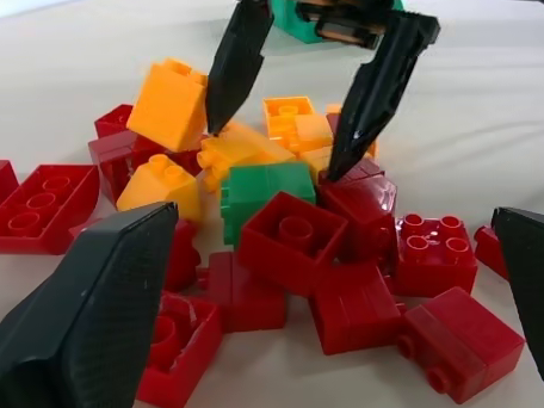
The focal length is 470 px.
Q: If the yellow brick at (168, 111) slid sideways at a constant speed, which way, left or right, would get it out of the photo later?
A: right
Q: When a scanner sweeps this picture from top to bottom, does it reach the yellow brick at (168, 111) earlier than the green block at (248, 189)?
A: yes
